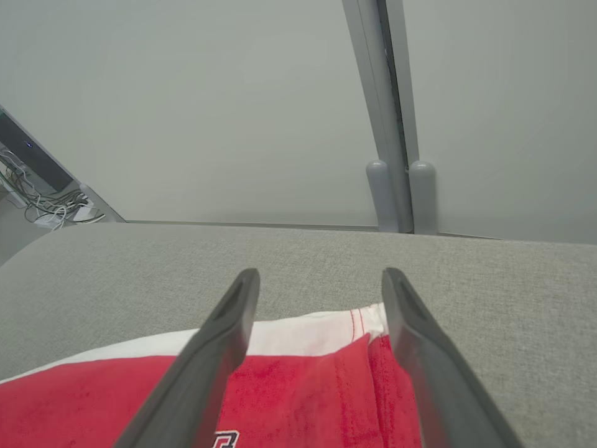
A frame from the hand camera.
Measured point to point, the spot at pixel [412, 323] and the grey post seen at [392, 125] are 45 centimetres apart.
Of the spot at pixel [158, 61] and the grey post seen at [392, 125], the camera is farther from the spot at pixel [158, 61].
Between the spot at pixel [169, 172] and the spot at pixel [523, 417], the one that comes first in depth is the spot at pixel [523, 417].
The spot at pixel [78, 114] appears at a camera distance of 77 centimetres.
Looking at the spot at pixel [412, 323] and the spot at pixel [471, 142], what sits nearer the lens is the spot at pixel [412, 323].
